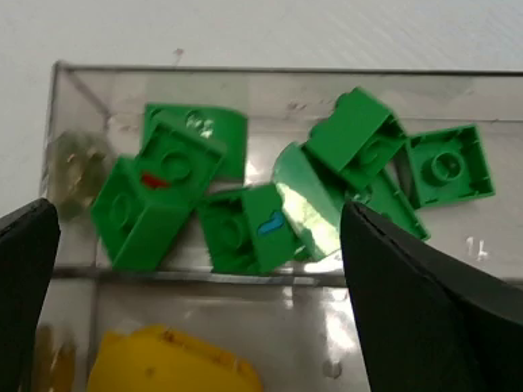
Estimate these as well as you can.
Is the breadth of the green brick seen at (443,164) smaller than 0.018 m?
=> No.
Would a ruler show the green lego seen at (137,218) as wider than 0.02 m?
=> Yes.
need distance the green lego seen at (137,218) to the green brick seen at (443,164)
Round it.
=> 0.13 m.
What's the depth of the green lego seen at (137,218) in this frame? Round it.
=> 0.20 m.
